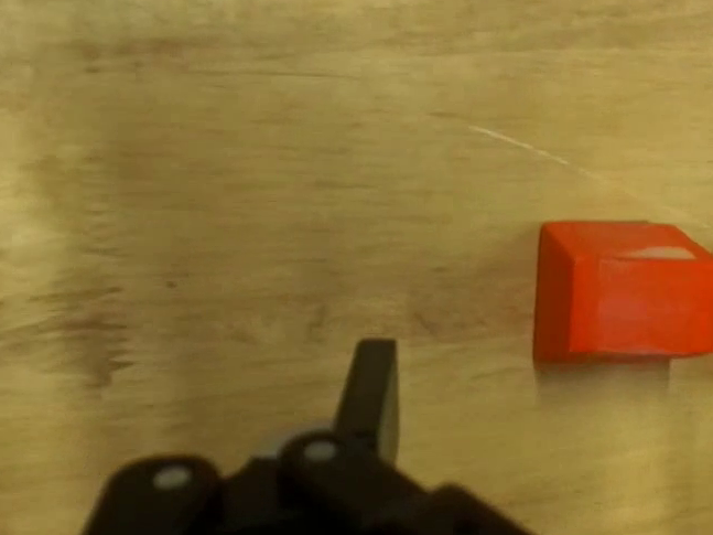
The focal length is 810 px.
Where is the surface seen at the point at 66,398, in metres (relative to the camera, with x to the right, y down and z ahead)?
(-0.071, 0.033, 0.213)

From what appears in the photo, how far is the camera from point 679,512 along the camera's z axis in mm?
231

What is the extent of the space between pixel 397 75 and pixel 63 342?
10.8cm

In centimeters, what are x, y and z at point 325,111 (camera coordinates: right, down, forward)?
(-0.7, -4.0, 21.4)

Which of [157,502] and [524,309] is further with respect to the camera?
[524,309]

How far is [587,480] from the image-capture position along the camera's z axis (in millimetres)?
228

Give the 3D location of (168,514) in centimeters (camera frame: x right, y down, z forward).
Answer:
(-2.2, 3.0, 10.1)

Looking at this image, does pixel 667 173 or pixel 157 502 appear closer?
pixel 157 502

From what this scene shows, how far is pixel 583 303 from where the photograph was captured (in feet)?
0.62

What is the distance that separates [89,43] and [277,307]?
77mm

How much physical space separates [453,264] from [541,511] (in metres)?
0.08

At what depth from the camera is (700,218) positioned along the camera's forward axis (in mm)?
226

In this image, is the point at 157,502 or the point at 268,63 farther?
the point at 268,63

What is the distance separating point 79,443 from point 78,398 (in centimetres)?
1.2

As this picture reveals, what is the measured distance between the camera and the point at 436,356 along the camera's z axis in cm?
22.1

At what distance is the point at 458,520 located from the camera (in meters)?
0.09

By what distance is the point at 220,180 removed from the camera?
21.3 centimetres

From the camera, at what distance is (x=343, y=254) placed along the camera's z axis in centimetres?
21.7

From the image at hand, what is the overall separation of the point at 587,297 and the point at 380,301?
57 millimetres

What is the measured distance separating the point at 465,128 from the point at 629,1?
5.9 centimetres

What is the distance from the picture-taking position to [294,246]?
216 mm
